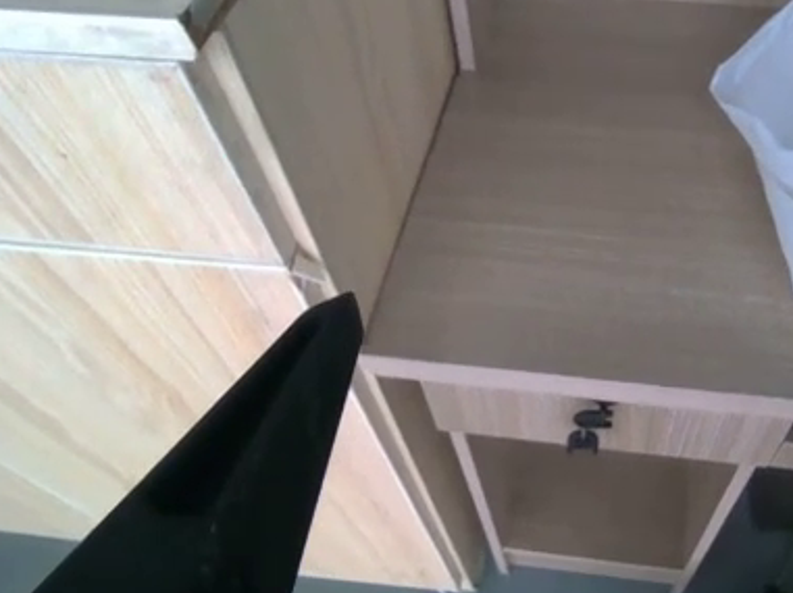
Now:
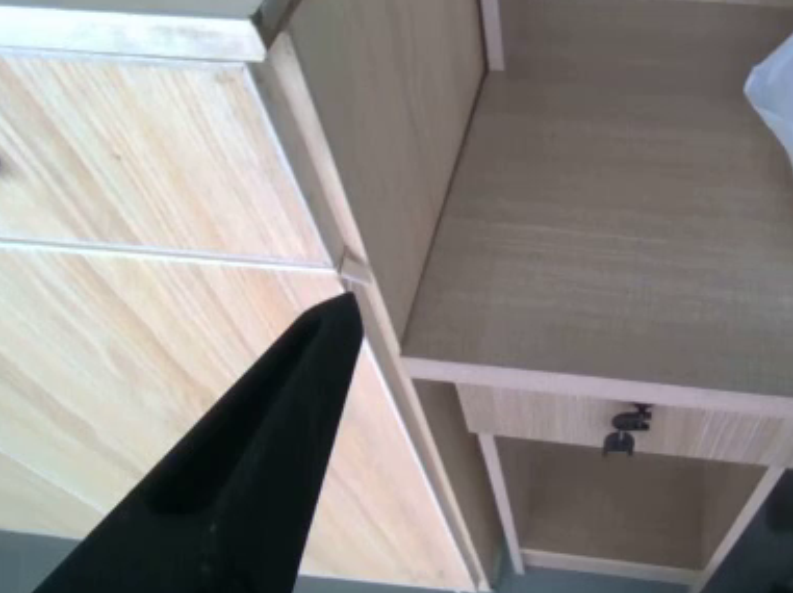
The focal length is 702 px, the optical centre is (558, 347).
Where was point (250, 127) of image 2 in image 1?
[190, 126]
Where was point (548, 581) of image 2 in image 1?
[532, 580]
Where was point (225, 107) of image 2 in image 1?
[163, 106]
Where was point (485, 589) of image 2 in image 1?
[468, 588]
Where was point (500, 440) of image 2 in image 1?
[471, 438]
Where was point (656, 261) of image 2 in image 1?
[620, 259]
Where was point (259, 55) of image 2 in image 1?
[189, 54]
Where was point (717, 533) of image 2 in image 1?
[696, 532]
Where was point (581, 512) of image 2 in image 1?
[564, 512]
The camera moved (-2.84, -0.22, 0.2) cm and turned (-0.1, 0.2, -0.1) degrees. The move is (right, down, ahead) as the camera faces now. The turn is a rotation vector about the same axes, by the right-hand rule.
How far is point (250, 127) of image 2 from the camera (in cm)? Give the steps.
Same point in image 1: (190, 126)
Lens distortion: small
Without the rotation = (190, 126) rotated by (0.1, -0.2, 0.1) degrees = (187, 124)
Parallax in x = 187 - 250 = -63 px
Pixels from centre = 187 - 558 = -371 px
Depth = (focal length * move right - pixels from centre * move ahead) / parallax = (702 * (-2.84) - (-371) * 0.2) / (-63) = (-1993.68 - (-74.2)) / (-63) = -1919.48 / (-63) = 30.5 cm
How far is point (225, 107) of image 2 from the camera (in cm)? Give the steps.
Same point in image 1: (163, 106)
Lens distortion: small
Without the rotation = (163, 106) rotated by (0.1, -0.2, 0.1) degrees = (160, 103)
Parallax in x = 160 - 225 = -65 px
Pixels from centre = 160 - 558 = -398 px
Depth = (focal length * move right - pixels from centre * move ahead) / parallax = (702 * (-2.84) - (-398) * 0.2) / (-65) = (-1993.68 - (-79.6)) / (-65) = -1914.08 / (-65) = 29.4 cm
